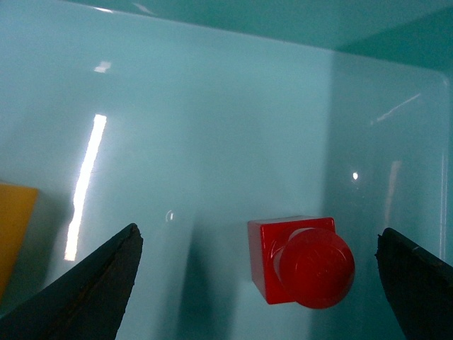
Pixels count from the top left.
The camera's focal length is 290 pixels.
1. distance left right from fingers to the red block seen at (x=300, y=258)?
My estimate is 14 mm right.
